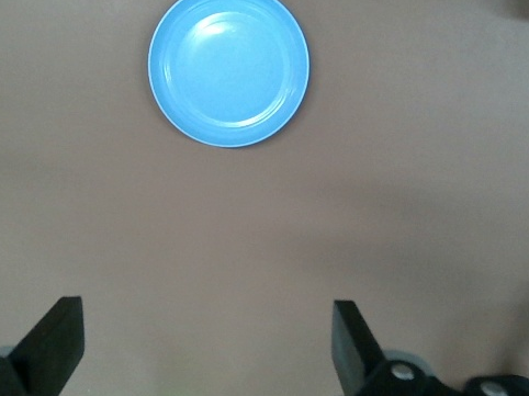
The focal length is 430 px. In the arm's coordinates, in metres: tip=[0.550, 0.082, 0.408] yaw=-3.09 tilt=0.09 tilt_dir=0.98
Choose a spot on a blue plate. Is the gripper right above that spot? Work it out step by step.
Blue plate: at (228, 49)
Where the gripper would land: (245, 143)
Error right in the picture ≈ -0.019 m
Error up in the picture ≈ 0.118 m
Picture right, in the arm's axes = (cos(yaw), sin(yaw)) = (cos(-3.09), sin(-3.09)) = (-0.999, -0.052)
Picture up, in the arm's axes = (-sin(yaw), cos(yaw)) = (0.052, -0.999)
Move = error right · picture right + error up · picture up = -0.019 · (-0.999, -0.052) + 0.118 · (0.052, -0.999) = (0.025, -0.117) m
Goal = tip + move = (0.550, 0.082) + (0.025, -0.117) = (0.575, -0.035) m
Distance to move = √(0.025² + (-0.117)²) = 0.120 m
Lined up (within 0.02 m)? 0.120 ≥ 0.02, so no
